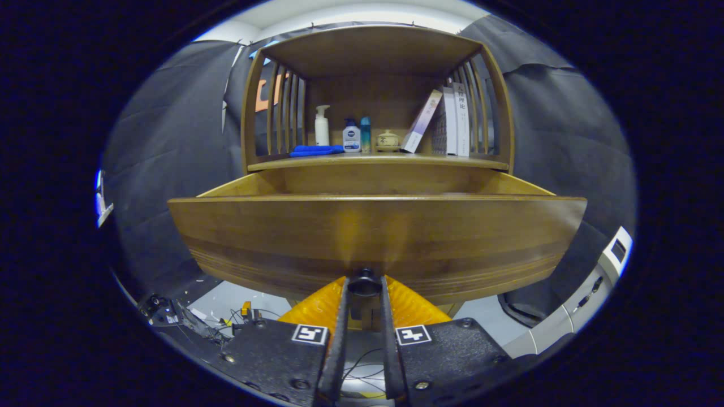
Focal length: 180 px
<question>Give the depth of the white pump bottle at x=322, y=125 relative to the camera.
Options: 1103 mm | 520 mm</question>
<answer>520 mm</answer>
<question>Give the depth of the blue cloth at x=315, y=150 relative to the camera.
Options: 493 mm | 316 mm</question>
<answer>493 mm</answer>
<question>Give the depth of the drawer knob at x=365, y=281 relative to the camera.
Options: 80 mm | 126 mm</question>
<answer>126 mm</answer>
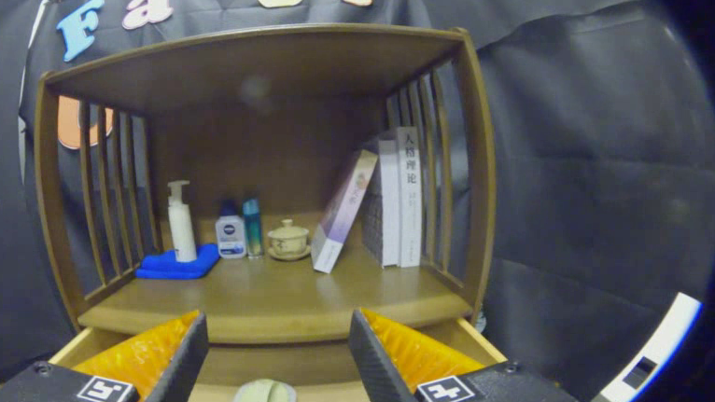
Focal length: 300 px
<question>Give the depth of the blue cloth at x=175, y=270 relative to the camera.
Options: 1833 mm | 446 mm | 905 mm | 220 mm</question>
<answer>446 mm</answer>
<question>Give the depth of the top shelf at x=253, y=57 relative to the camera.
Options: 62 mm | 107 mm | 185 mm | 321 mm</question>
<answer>321 mm</answer>
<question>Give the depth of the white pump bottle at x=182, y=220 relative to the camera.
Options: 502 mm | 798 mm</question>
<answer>502 mm</answer>
